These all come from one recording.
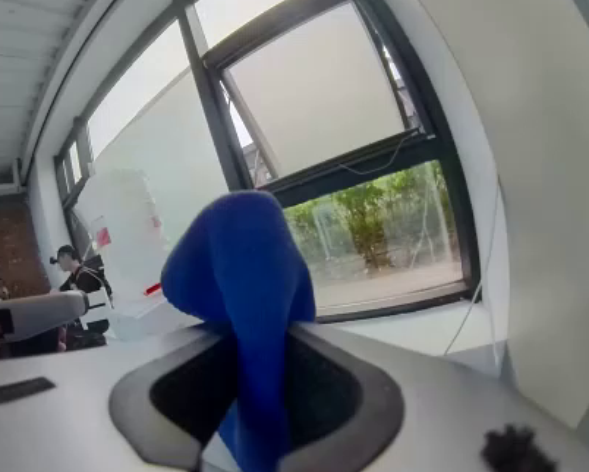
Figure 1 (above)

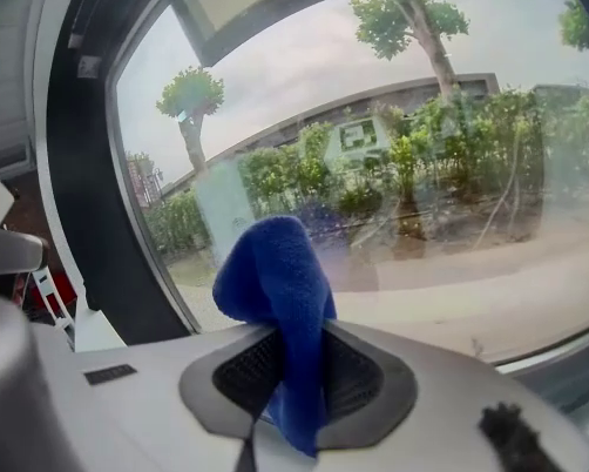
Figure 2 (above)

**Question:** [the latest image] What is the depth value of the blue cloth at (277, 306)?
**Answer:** 94 millimetres.

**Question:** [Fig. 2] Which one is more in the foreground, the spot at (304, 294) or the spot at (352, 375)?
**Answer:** The spot at (352, 375).

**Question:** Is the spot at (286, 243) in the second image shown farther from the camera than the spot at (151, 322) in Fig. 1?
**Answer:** No.

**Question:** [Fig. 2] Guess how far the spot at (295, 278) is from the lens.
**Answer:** 96 millimetres.

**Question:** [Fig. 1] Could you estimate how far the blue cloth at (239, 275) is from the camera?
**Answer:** 95 millimetres.

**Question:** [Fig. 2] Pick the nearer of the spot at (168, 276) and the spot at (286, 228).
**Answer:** The spot at (286, 228).

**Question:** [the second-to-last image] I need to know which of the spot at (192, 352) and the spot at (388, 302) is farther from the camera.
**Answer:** The spot at (388, 302).

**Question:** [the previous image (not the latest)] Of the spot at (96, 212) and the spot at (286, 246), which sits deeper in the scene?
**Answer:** The spot at (96, 212).

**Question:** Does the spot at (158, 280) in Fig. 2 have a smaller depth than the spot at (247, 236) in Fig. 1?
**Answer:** No.

